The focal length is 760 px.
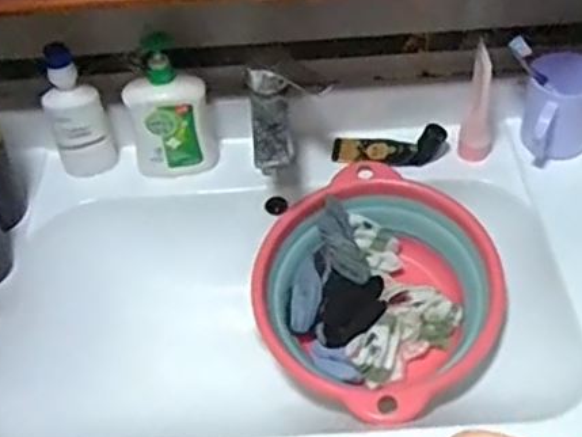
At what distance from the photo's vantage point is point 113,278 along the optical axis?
0.983 metres

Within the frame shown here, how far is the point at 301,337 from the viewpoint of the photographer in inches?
35.36

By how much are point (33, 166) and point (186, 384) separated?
353mm

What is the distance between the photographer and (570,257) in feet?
2.762

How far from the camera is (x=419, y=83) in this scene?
979 mm

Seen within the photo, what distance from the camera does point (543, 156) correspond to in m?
0.899

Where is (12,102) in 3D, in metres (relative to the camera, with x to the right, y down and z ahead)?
(-0.362, -0.152, 0.983)

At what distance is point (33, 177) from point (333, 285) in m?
0.424

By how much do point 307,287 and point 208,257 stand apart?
15.1 cm

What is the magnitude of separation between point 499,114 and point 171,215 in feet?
1.452

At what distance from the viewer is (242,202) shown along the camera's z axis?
97.5cm

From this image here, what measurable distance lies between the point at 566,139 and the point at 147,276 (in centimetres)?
55.2

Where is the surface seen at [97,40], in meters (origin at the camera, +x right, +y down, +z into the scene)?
(-0.250, -0.231, 0.970)

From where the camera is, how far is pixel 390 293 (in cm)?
91.6

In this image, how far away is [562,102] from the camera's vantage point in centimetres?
86.6

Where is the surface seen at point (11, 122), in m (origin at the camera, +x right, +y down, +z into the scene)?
(-0.368, -0.127, 0.998)

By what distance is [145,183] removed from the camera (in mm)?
943

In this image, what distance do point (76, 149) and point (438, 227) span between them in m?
0.464
